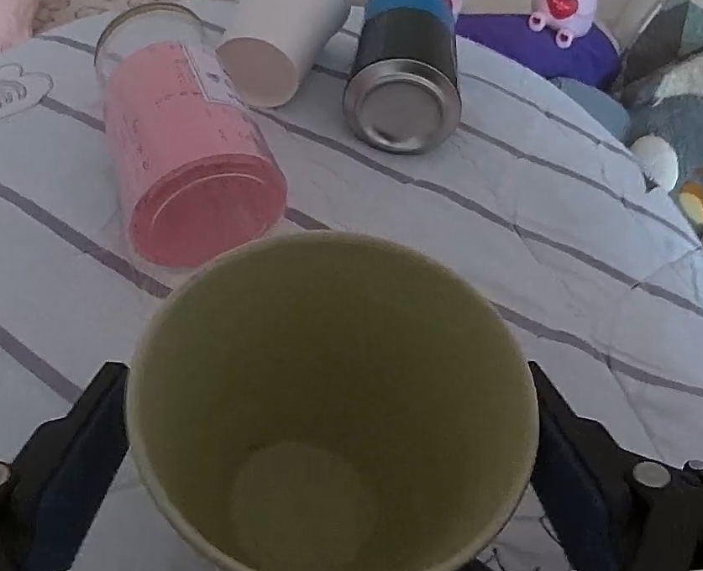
the point at (563, 83) distance from lens = 72 cm
the point at (479, 463) distance to camera = 11 cm
farther target (the point at (250, 261), the point at (566, 257)) = the point at (566, 257)
farther from viewpoint the point at (57, 338) vs the point at (422, 82) = the point at (422, 82)
the point at (479, 463) ↔ the point at (422, 82) distance = 20 cm
lens-to-point at (416, 355) distance = 13 cm
point-to-point distance the point at (563, 83)–the point at (566, 257) = 59 cm
